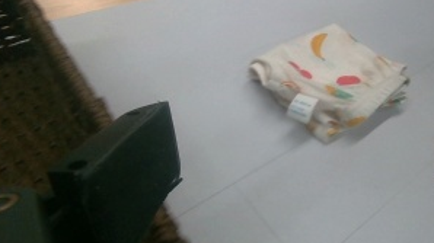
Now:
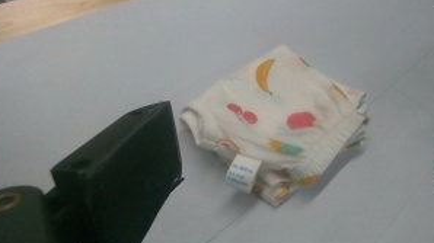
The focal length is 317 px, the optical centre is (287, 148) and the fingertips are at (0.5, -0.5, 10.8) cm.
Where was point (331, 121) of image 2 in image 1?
[376, 81]
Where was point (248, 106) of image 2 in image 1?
[304, 66]
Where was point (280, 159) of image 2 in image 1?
[333, 100]
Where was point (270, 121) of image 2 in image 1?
[322, 79]
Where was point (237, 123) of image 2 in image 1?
[296, 75]
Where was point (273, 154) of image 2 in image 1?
[327, 96]
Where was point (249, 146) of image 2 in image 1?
[308, 88]
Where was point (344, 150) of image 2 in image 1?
[387, 104]
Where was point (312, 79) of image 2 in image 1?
[359, 51]
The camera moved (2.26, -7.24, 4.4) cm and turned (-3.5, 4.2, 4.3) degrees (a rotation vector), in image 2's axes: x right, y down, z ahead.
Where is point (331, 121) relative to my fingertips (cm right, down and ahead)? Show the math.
Same point in image 1: (376, 81)
Lens distortion: small
With the camera's turn undone = (376, 81) rotated by (3.5, -4.2, -4.3) degrees = (347, 56)
Disparity in y = 56 - 121 = -65 px
Pixels from centre = 56 - 148 = -92 px
Depth = (focal length * move down - pixels from centre * move ahead) / disparity = (317 * (-7.24) - (-92) * 4.4) / (-65) = (-2295.08 - (-404.8)) / (-65) = -1890.28 / (-65) = 29.1 cm
Right of the camera = (x - centre x) * depth / focal length = (331 - 287) * 29.1 / 317 = 4.0 cm
Down from the camera = (y - centre y) * depth / focal length = (121 - 148) * 29.1 / 317 = -2.5 cm
Offset = (right, down, depth) - fingertips = (4.0, -2.5, 29.1) - (0.5, -0.5, 10.8) = (3.5, -2.0, 18.3) cm
Between the fingers? no
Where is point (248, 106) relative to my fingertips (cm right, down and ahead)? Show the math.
Same point in image 1: (304, 66)
Lens distortion: small
With the camera's turn undone = (304, 66) rotated by (3.5, -4.2, -4.3) degrees = (274, 45)
Disparity in y = 45 - 106 = -61 px
Pixels from centre = 45 - 148 = -103 px
Depth = (focal length * move down - pixels from centre * move ahead) / disparity = (317 * (-7.24) - (-103) * 4.4) / (-61) = (-2295.08 - (-453.2)) / (-61) = -1841.88 / (-61) = 30.2 cm
Right of the camera = (x - centre x) * depth / focal length = (248 - 287) * 30.2 / 317 = -3.7 cm
Down from the camera = (y - centre y) * depth / focal length = (106 - 148) * 30.2 / 317 = -4.0 cm
Offset = (right, down, depth) - fingertips = (-3.7, -4.0, 30.2) - (0.5, -0.5, 10.8) = (-4.2, -3.5, 19.4) cm
Between the fingers? no
